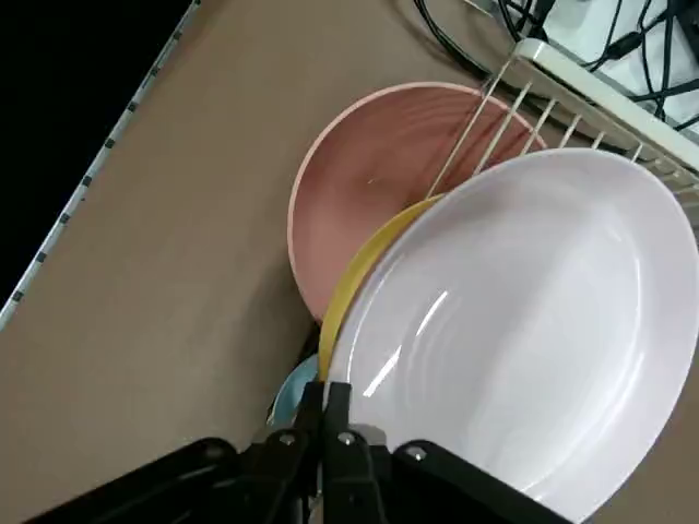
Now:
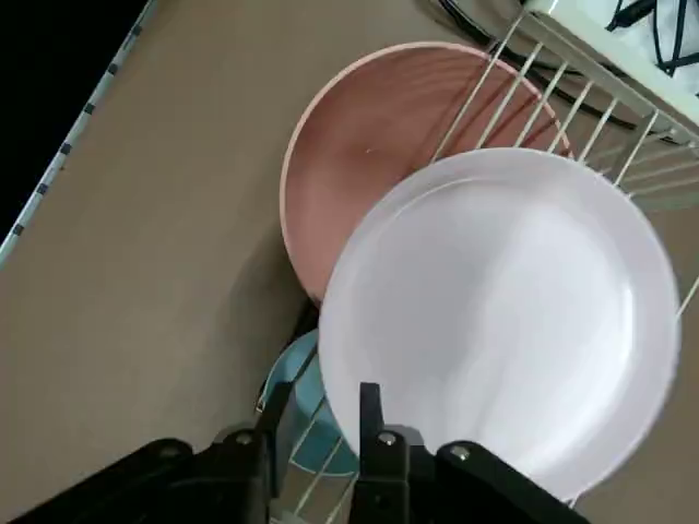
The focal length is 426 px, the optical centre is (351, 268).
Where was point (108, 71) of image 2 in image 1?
[128, 109]
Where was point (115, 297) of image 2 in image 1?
[129, 321]
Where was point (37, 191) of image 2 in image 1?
[60, 221]
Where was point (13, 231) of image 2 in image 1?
[36, 259]
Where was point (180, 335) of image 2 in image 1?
[191, 358]
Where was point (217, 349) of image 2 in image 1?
[227, 372]
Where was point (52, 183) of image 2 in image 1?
[74, 213]
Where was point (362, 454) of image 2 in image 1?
on the gripper
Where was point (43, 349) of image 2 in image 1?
[60, 372]
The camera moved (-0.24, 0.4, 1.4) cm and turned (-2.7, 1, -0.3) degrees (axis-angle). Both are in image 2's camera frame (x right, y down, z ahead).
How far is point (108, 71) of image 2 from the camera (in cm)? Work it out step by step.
In image 1: (128, 109)
Lens distortion: small
Without the rotation = (128, 109) rotated by (2.7, -1, 0.3) degrees = (115, 83)
Disparity in y = 83 - 71 = 12 px
Pixels from centre = 83 - 268 = -185 px
Depth = (focal length * move down - pixels from centre * move ahead) / disparity = (426 * 0.4 - (-185) * 1.4) / 12 = (170.4 - (-259)) / 12 = 429.4 / 12 = 35.8 cm
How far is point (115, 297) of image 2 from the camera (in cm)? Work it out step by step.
In image 1: (129, 321)
Lens distortion: small
Without the rotation = (129, 321) rotated by (2.7, -1, 0.3) degrees = (120, 300)
Disparity in x = 120 - 115 = 5 px, too small to triangulate
Depth by eye ~ 37.0 cm
